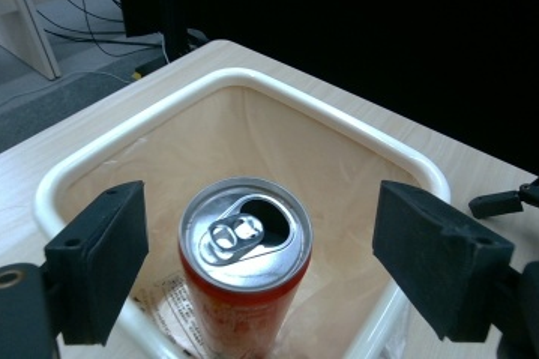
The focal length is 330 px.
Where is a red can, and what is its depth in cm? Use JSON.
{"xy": [245, 226], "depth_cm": 13.5}
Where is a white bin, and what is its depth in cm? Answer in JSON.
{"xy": [237, 125], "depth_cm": 24.3}
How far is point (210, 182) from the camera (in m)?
0.26
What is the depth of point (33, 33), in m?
1.38
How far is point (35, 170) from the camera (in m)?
0.34
